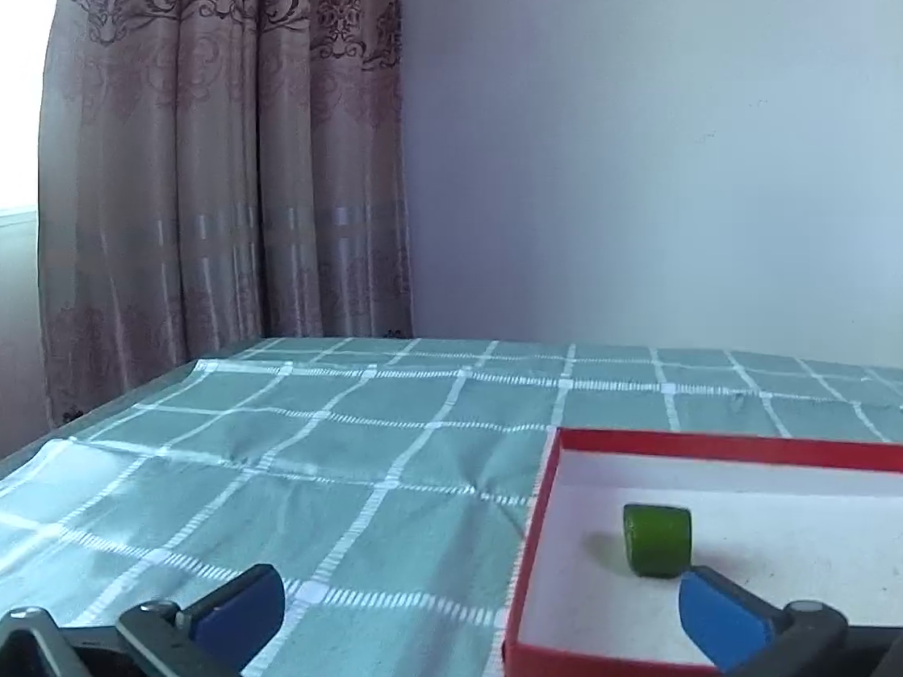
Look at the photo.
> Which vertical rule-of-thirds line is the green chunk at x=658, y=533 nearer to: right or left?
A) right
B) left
A
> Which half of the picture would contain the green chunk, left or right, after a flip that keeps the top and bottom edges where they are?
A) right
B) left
B
